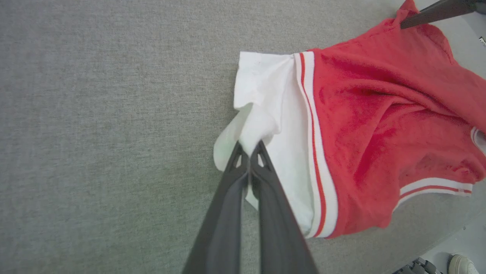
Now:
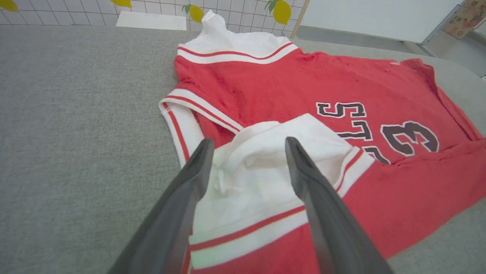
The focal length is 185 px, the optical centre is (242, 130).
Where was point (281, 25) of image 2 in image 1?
out of view
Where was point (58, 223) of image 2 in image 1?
[40, 15]
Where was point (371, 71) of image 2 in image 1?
out of view
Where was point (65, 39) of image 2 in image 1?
out of view
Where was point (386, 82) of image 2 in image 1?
out of view
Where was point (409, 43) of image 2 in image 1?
out of view
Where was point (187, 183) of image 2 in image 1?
on the gripper
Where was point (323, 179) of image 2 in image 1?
on the gripper
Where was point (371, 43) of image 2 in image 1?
out of view
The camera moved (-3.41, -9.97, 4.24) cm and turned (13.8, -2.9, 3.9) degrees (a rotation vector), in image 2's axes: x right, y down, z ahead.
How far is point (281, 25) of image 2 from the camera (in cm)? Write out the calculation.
Match in image 1: out of view, so can't triangulate
Estimated depth ≈ 78.6 cm
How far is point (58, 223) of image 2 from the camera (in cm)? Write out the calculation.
Match in image 1: (40, 15)
Lens distortion: too large to triangulate
Estimated depth ≈ 10.8 cm
